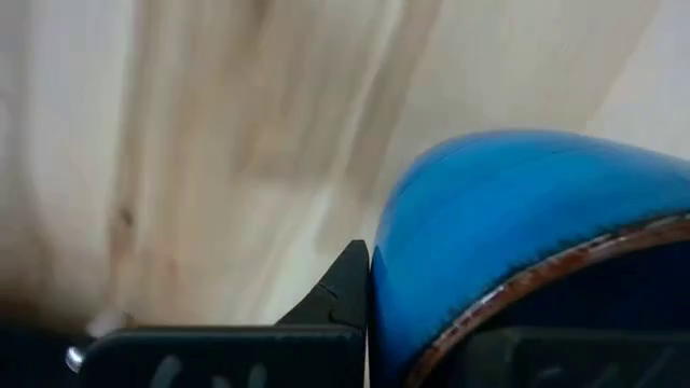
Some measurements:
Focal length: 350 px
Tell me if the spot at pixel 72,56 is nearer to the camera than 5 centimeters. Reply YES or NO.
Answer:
NO.
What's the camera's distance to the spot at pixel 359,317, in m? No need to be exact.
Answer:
Roughly 0.06 meters from the viewpoint.
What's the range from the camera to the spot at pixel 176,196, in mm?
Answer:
Approximately 148 millimeters.
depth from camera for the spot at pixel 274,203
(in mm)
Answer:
About 150 millimeters.
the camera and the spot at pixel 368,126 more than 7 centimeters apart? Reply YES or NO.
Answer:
YES.
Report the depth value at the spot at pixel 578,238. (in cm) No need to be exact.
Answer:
Maybe 5 centimeters.
